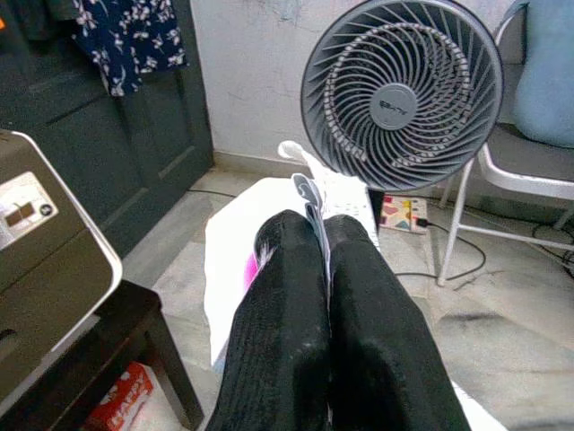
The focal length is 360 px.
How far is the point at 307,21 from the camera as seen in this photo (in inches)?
45.44

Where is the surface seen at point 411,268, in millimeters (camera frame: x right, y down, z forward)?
(372, 168, 1091)

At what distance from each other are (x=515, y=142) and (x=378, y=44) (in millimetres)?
699

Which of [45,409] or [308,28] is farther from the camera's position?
[308,28]

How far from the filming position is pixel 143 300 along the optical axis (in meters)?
0.538

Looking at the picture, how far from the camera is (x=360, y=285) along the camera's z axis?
0.067 m

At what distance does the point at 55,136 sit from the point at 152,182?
0.367m

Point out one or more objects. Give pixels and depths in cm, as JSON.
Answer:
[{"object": "wrapper", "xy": [310, 194], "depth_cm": 11.3}]

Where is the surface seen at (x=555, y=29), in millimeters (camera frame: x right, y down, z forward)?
(640, -435, 874)

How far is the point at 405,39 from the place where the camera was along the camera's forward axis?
451 mm

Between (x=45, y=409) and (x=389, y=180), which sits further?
(x=389, y=180)

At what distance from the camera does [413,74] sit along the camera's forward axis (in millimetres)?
463

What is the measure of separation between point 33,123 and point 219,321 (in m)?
0.934

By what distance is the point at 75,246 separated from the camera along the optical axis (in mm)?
403

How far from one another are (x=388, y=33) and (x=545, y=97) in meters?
0.702

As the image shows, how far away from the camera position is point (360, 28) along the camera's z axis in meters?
0.455

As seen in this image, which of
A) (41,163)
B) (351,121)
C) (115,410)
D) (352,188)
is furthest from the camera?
(115,410)

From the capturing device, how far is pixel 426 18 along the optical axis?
0.432 meters
